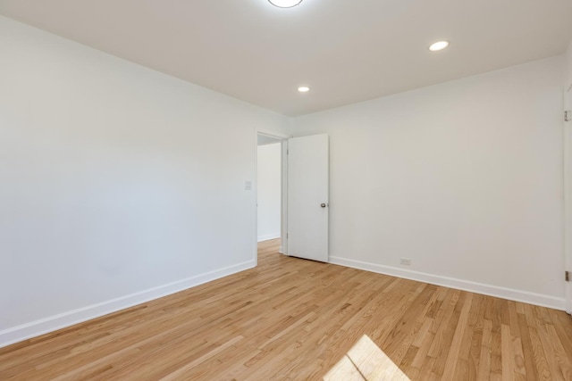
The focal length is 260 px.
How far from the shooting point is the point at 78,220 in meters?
2.38

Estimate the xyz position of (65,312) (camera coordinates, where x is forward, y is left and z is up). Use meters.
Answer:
(2.31, 1.95, -1.08)

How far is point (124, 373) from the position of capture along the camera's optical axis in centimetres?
171

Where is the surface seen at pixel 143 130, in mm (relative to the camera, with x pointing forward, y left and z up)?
(2828, 1545, 649)

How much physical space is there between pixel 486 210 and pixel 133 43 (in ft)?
13.3

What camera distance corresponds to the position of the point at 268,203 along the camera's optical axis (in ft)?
21.3

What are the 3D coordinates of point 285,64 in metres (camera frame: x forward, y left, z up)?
(2.76, 0.00, 1.33)

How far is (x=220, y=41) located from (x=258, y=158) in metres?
4.03

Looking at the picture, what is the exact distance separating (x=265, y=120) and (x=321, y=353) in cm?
343

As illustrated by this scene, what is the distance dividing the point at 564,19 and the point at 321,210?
3247 mm

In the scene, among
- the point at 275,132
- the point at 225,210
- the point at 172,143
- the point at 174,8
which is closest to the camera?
the point at 174,8

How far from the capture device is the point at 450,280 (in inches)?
126

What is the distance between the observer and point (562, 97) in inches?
103

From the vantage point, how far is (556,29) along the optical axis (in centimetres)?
219

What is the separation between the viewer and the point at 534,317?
243cm

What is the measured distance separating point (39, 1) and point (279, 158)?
5.25 meters

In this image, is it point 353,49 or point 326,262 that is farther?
point 326,262

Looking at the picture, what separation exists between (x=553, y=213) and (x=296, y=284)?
284cm

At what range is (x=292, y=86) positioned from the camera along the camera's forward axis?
338cm

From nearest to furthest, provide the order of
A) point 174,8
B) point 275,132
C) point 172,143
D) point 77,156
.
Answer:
point 174,8, point 77,156, point 172,143, point 275,132

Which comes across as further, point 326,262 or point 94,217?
point 326,262

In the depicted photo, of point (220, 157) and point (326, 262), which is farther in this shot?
point (326, 262)

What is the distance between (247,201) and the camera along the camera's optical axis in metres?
4.00
